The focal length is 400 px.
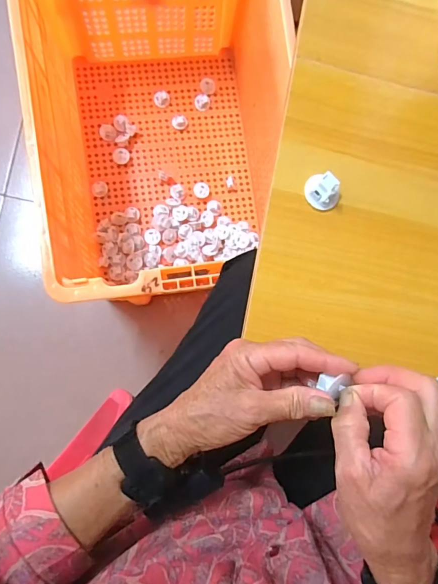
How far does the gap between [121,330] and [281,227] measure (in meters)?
0.553

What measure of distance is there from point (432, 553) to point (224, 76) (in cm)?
94.7

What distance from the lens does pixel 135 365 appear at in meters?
0.838

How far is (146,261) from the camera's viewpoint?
83.6cm

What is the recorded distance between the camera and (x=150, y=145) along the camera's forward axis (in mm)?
886

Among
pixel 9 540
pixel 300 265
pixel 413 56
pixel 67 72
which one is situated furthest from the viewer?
pixel 67 72

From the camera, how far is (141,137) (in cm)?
88.4

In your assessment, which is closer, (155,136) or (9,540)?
(9,540)

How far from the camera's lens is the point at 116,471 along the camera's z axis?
279 mm

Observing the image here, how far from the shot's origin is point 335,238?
14.60 inches

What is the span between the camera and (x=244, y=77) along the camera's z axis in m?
0.901

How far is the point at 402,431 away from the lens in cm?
24.1

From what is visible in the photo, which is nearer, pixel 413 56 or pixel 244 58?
pixel 413 56

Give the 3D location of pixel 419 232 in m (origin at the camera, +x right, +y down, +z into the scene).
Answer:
(0.194, -0.055, 0.386)

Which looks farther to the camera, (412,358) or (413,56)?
(413,56)

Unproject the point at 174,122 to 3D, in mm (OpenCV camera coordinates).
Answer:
(-94, -356, 895)

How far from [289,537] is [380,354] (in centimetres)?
18.5

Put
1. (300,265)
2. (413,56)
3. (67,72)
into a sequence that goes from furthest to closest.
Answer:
(67,72) > (413,56) > (300,265)

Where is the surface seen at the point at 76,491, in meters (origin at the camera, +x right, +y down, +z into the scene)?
(-0.103, 0.147, 0.277)

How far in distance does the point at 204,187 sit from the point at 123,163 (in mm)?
176

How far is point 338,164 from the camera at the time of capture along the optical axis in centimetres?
38.4

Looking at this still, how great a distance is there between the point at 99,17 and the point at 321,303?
74.4 centimetres
